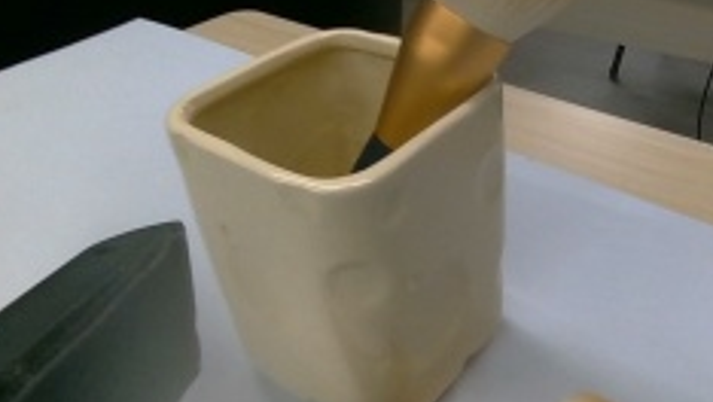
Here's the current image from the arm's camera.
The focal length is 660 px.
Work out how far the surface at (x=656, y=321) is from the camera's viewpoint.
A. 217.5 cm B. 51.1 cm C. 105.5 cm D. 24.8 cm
D.

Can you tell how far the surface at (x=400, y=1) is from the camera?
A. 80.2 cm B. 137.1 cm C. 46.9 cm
B.

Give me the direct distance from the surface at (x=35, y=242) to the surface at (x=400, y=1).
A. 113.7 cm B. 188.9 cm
A.

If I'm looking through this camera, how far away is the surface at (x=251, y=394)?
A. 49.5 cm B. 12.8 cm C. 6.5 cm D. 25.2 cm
D.

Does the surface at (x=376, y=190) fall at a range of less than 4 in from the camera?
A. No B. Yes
A.

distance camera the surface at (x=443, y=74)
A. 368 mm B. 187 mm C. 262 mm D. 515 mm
B.

